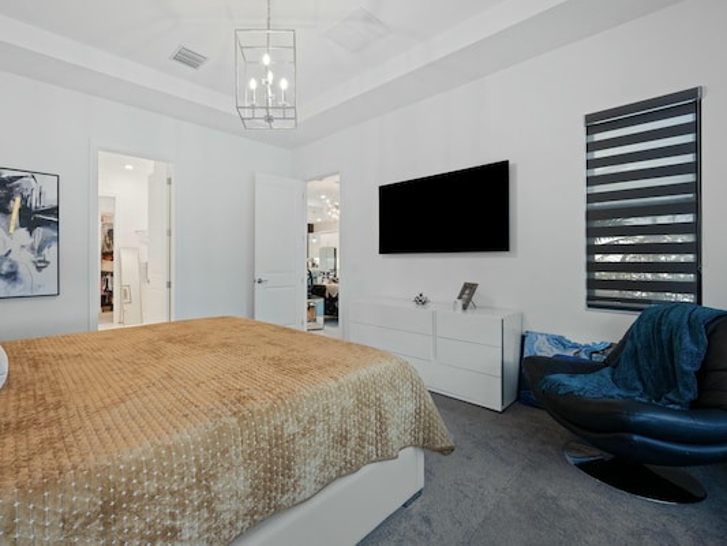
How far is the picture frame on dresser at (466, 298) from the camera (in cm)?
318.5
